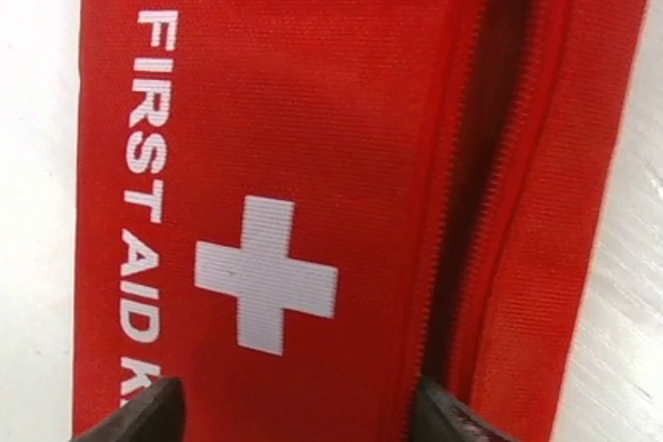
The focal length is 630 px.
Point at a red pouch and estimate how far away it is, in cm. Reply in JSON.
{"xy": [346, 130], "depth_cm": 12.5}
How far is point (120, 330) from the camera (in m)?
0.16
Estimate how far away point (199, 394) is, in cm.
15.5
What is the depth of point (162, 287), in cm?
15.3
